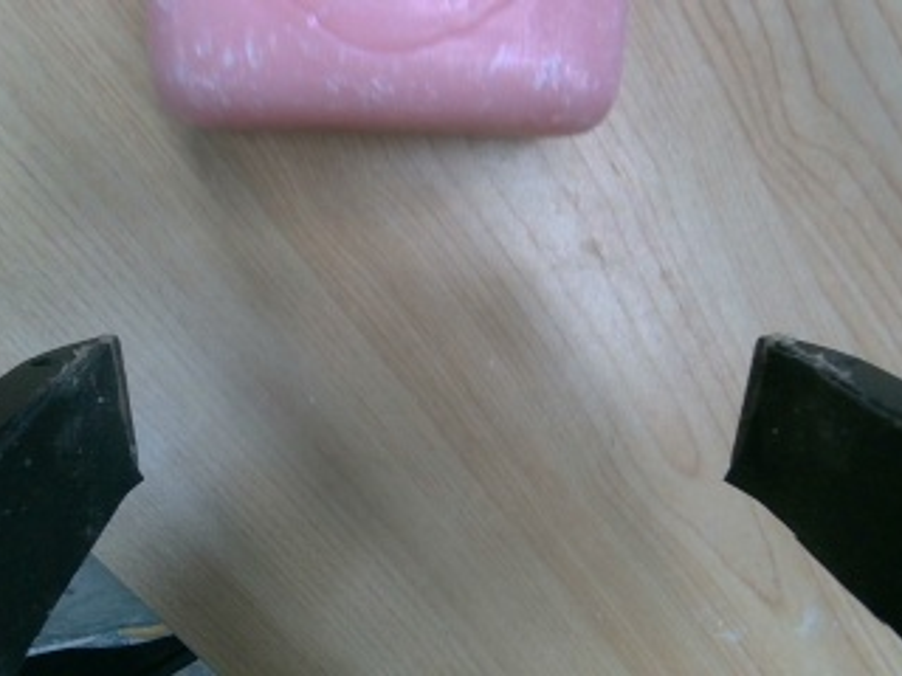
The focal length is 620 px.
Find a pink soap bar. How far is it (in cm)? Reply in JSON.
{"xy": [390, 66], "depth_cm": 9.2}
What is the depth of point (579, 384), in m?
0.142
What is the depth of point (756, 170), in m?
0.134
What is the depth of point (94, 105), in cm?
11.9
